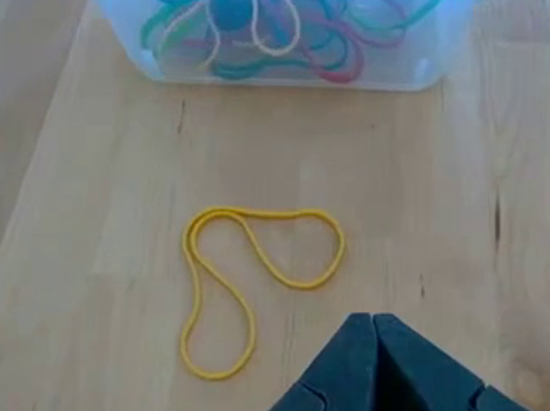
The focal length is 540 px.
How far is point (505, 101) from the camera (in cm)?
29.4
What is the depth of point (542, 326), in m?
0.238
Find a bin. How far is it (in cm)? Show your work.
Pixel: (285, 39)
Opposite edges: (104, 14), (468, 14)
Size in the image = 468 - 104 = 364 px
Physical size: about 17.0 cm
Depth = focal length * physical size / size in the image = 540 * 17.0 / 364 = 25.2 cm
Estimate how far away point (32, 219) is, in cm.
26.2
